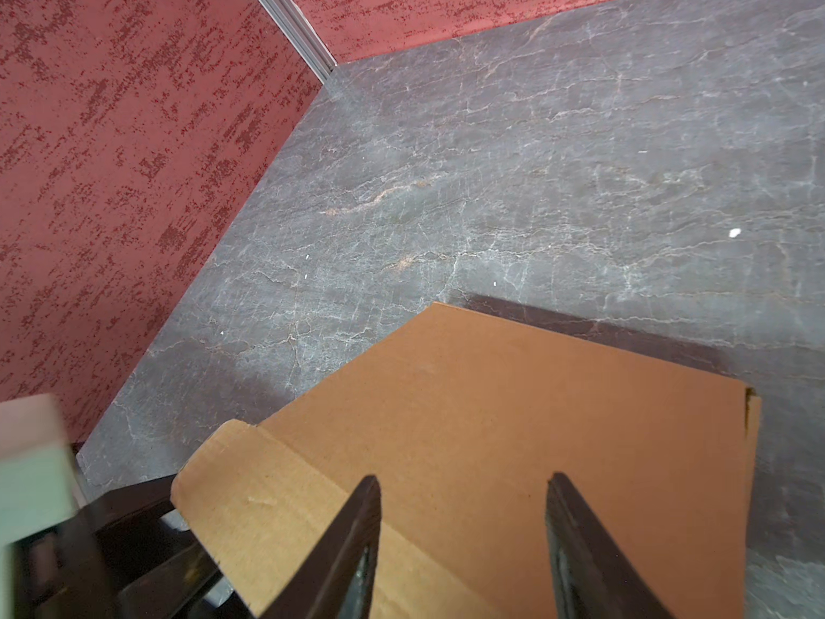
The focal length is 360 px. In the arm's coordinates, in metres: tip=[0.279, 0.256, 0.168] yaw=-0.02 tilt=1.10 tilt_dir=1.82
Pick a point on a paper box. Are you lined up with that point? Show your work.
Paper box: at (506, 412)
Spot straight below the gripper: (516, 506)
Error right in the image: about -0.011 m
Error up in the image: about 0.039 m
Image right, in the arm's axes = (cos(yaw), sin(yaw)) = (cos(-0.02), sin(-0.02)) = (1.000, -0.020)
Image up, in the arm's axes = (-sin(yaw), cos(yaw)) = (0.020, 1.000)
Move = error right * image right + error up * image up = -0.011 * (1.000, -0.020) + 0.039 * (0.020, 1.000) = (-0.010, 0.039) m
Target = tip + move = (0.279, 0.256) + (-0.010, 0.039) = (0.269, 0.295) m
Length of the move = sqrt((-0.010)^2 + 0.039^2) = 0.040 m
Lined up (within 0.02 m)? 0.040 >= 0.02, so no
